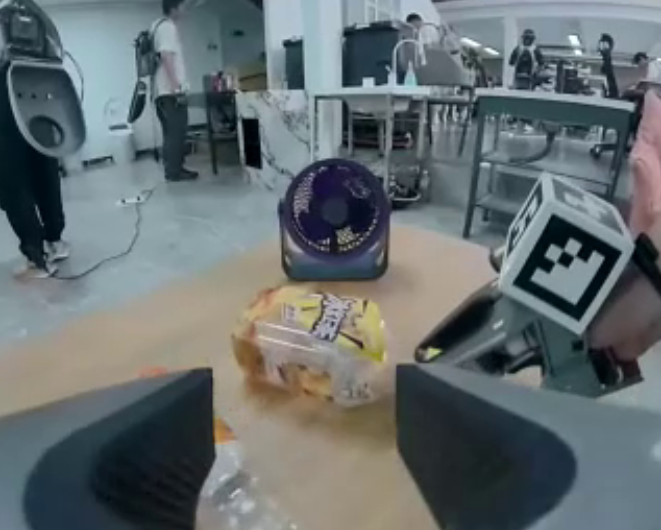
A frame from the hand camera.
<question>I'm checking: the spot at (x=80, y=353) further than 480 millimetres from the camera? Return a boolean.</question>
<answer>false</answer>
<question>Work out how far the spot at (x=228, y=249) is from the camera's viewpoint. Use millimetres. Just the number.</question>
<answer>1507</answer>
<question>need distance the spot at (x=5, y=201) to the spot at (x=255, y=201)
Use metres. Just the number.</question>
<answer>1.480</answer>
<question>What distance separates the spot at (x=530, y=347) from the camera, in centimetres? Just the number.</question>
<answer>20.6</answer>
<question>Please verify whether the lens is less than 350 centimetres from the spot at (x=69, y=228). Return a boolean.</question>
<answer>true</answer>
